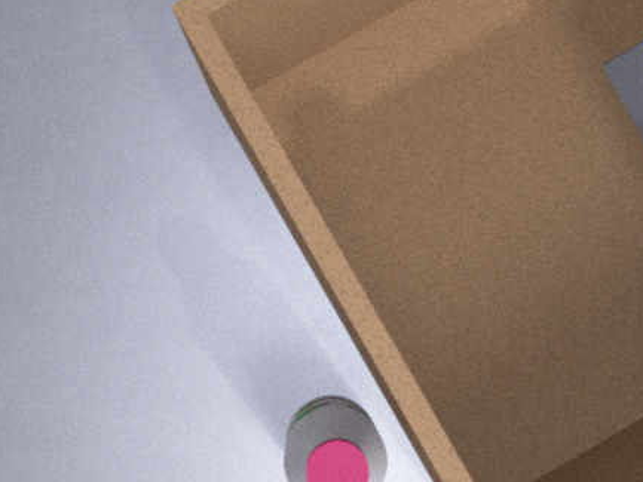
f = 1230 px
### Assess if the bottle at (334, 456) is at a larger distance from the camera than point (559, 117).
no

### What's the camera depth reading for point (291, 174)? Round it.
Around 50 centimetres.

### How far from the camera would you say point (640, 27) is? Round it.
Approximately 72 centimetres.

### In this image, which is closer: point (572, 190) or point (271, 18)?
Point (271, 18), by the look of it.

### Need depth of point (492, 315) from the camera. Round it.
It's 72 centimetres away.

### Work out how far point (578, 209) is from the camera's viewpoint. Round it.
The camera is 72 centimetres from point (578, 209).

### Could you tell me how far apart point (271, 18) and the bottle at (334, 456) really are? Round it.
Close to 21 centimetres.

